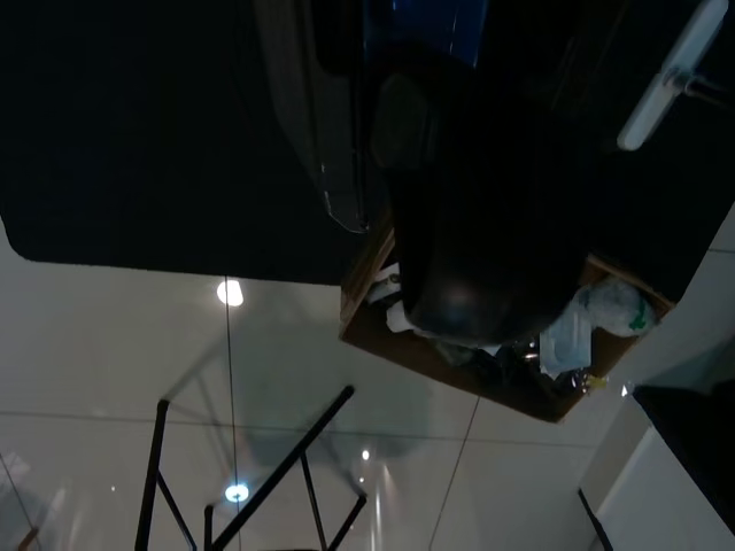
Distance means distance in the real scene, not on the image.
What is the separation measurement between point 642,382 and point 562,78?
106.1 centimetres

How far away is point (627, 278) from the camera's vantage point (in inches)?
24.99

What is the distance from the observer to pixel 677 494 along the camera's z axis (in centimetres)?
85.1

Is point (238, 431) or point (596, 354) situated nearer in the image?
point (596, 354)

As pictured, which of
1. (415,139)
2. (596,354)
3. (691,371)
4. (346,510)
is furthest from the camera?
(346,510)

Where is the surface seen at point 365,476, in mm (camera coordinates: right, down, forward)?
(-9, 446, 1073)

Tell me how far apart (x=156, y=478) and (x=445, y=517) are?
2.329 feet

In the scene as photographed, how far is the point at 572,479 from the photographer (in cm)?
109.0

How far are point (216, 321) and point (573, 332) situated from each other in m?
0.622

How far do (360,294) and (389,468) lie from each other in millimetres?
614

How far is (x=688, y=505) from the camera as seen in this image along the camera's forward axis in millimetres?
827

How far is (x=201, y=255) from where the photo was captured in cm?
78.2

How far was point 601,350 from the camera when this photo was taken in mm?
718

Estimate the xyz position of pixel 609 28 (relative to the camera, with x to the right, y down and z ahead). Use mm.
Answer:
(34, -37, 64)

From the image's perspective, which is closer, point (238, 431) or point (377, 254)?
point (377, 254)

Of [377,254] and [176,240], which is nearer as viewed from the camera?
[377,254]

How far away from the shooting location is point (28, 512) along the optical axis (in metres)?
1.114

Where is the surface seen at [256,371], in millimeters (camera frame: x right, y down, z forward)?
(-227, 169, 919)

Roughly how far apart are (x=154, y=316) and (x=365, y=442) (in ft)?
1.699

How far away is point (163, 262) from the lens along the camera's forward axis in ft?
2.582

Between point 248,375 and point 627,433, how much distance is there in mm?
811

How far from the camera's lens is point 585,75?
67mm

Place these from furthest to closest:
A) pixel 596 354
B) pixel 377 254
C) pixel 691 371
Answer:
1. pixel 691 371
2. pixel 596 354
3. pixel 377 254
